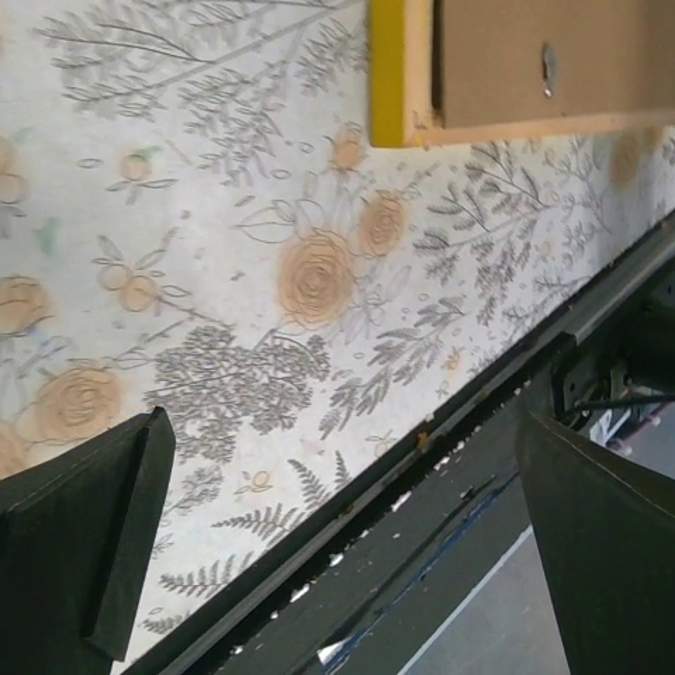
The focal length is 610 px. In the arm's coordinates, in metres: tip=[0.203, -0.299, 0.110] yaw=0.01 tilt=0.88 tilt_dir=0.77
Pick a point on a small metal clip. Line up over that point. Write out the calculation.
Small metal clip: at (549, 49)
Spot straight below the gripper: (166, 332)
Error right in the image ~ 0.188 m
Error up in the image ~ 0.109 m
Image right, in the arm's axes = (cos(yaw), sin(yaw)) = (cos(0.01), sin(0.01)) = (1.000, 0.010)
Image up, in the arm's axes = (-sin(yaw), cos(yaw)) = (-0.010, 1.000)
Move = error right * image right + error up * image up = 0.188 * (1.000, 0.010) + 0.109 * (-0.010, 1.000) = (0.187, 0.111) m
New position = tip + move = (0.203, -0.299) + (0.187, 0.111) = (0.390, -0.188) m
Length of the move = sqrt(0.187**2 + 0.111**2) = 0.217 m
Lined up already (within 0.02 m)? 0.217 >= 0.02, so no
